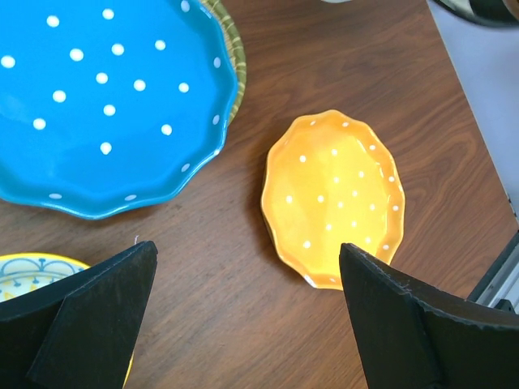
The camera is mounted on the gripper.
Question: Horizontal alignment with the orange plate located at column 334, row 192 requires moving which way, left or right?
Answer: Right

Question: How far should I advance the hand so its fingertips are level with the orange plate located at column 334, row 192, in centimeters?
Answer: ~15.8 centimeters

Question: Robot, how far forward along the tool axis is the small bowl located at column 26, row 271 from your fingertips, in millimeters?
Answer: ~15 millimeters

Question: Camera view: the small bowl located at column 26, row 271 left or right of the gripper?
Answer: Left

